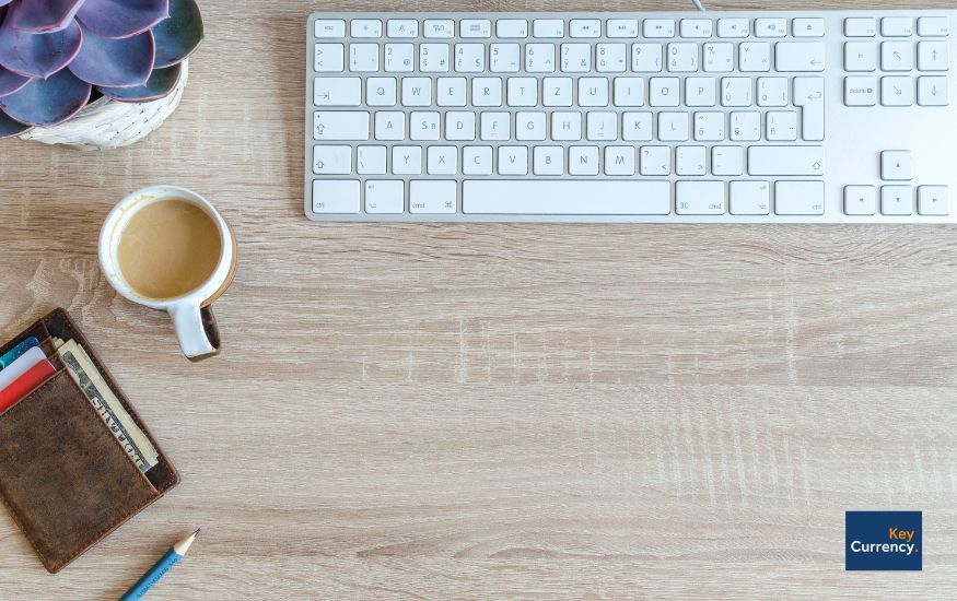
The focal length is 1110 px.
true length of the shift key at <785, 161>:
40 millimeters.
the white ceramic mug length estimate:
92 millimeters.
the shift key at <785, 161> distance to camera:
587 millimeters.
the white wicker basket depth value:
555 millimeters.
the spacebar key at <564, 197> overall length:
111 millimeters.
